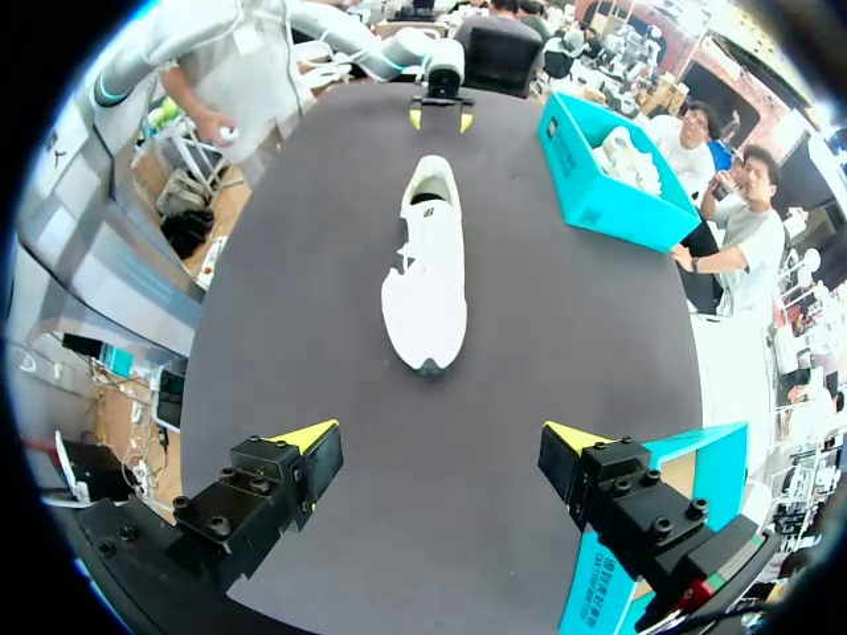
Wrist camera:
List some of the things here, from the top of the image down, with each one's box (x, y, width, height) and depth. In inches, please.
turquoise box: [539, 94, 161, 159]; 15.7 in
white shoe: [381, 155, 86, 219]; 12.5 in

